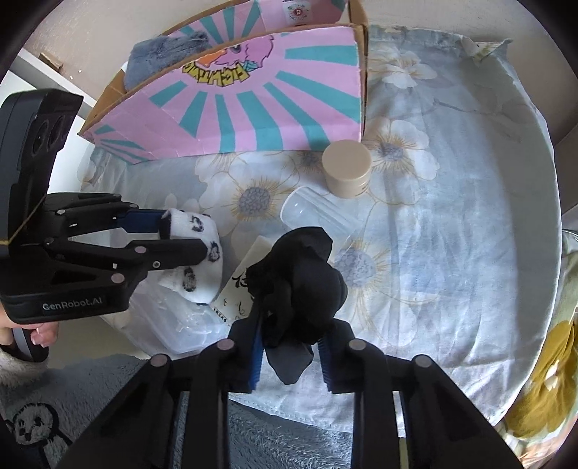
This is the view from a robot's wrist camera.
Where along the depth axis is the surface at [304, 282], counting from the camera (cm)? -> 9.4 centimetres
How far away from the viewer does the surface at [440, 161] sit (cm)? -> 14.6 centimetres
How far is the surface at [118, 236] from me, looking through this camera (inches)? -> 8.0 inches
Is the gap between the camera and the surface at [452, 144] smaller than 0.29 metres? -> yes
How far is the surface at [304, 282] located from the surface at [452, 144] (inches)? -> 7.2 inches
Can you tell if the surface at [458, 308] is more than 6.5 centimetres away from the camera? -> yes
